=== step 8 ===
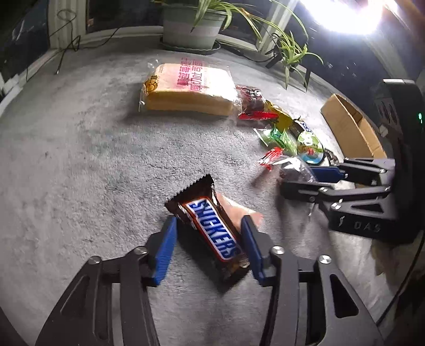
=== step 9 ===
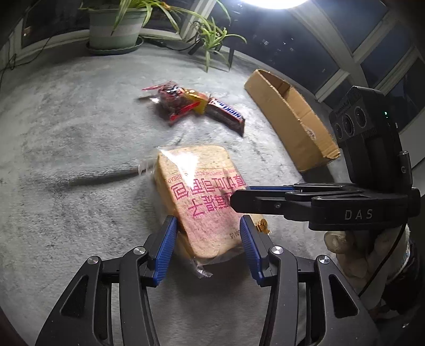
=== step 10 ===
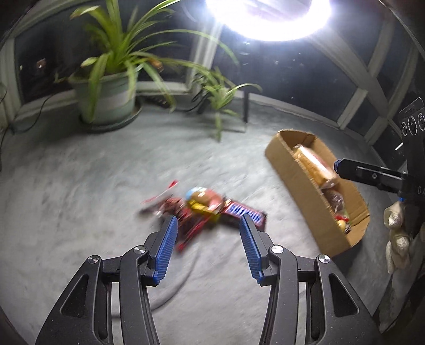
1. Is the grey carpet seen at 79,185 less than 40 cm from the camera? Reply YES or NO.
YES
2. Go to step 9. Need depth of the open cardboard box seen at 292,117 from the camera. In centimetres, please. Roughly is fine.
26 cm
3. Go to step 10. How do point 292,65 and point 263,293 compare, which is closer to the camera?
Point 263,293
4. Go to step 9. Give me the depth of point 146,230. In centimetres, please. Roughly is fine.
14 cm
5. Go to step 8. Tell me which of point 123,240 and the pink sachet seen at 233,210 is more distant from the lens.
The pink sachet seen at 233,210
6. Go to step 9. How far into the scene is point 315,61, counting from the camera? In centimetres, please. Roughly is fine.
57 cm
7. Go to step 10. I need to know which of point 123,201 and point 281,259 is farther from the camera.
Point 123,201
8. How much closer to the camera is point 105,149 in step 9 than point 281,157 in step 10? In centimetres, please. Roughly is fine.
13 cm
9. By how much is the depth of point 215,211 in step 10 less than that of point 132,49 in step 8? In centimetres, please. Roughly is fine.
6 cm
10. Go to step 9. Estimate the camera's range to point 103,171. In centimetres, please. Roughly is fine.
14 cm
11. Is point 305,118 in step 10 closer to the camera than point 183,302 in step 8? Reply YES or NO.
NO
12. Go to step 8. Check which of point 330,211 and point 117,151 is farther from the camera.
Point 117,151
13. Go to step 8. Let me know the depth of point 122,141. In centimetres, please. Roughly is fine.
15 cm
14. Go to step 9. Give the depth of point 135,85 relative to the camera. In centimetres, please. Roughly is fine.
22 cm
